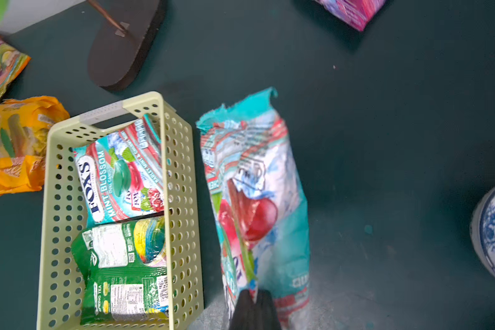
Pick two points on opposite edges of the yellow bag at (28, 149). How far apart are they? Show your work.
Real span ≈ 16.9 cm
Edges: (28, 98), (29, 191)
Span in the image = √((29 - 28)² + (191 - 98)²) = 93 px
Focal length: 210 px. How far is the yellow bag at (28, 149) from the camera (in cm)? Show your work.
Distance = focal length × real span / span in the image = 210 × 16.9 / 93 = 38.2 cm
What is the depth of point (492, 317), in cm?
21.8
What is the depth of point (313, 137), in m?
0.30
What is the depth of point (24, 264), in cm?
42.2
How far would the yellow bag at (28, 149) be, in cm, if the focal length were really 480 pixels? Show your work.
Distance = focal length × real span / span in the image = 480 × 16.9 / 93 = 87.2 cm
